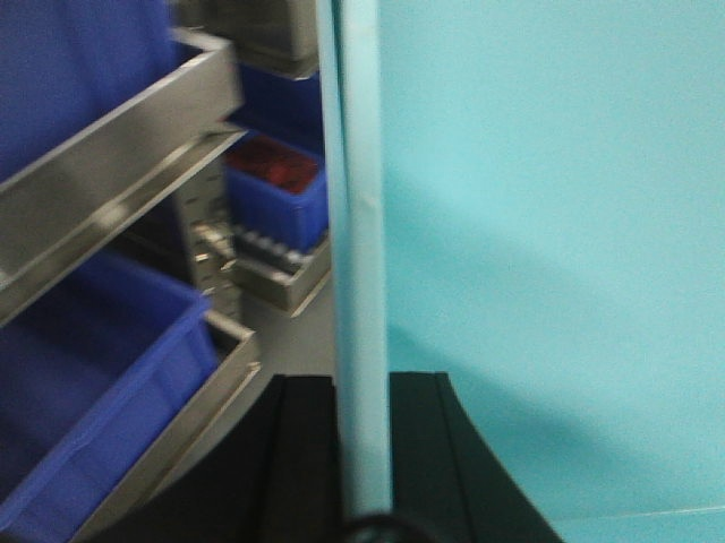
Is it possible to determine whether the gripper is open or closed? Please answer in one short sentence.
The state of the gripper cannot be clearly determined from this view.

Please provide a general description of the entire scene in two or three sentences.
A smooth, pale turquoise surface with a raised edge fills the right side of the view, and dark parts are visible at the bottom. On the left, blurred metal shelving or rails can be seen with several blue containers.

Tell me how far into the scene the pale blue-green plastic bin @ (544, 226) sits, measured from the camera. Answer in inches. Use a full sentence.
The distance between the lens and the pale blue-green plastic bin @ (544, 226) is 7.3 in.

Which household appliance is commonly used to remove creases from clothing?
A clothes iron

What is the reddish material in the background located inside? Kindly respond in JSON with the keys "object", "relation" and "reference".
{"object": "reddish material", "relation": "in", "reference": "small blue container"}

